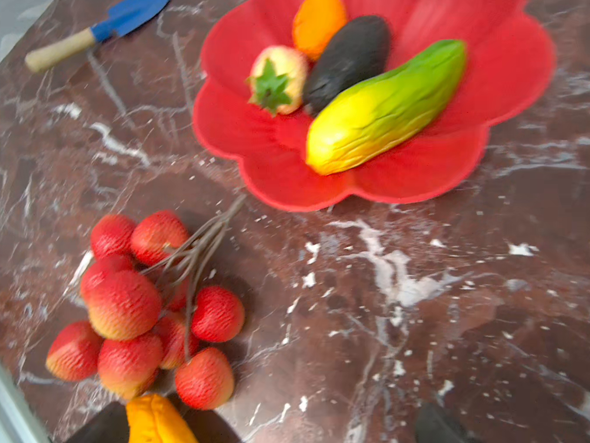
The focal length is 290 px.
Input: As the picture shows it, must the green-and-yellow fruit at 388,106 be moved right or left so that it lines up with the unmoving gripper?
A: left
B: right
Output: A
Input: Which way should the gripper move sideways to line up with the red bowl at 477,14, left or right?
A: right
B: left
Output: A
Input: To come in line with the gripper, should the dark bumpy avocado at 353,59 be moved right or left in this photo?
A: right
B: left
Output: B
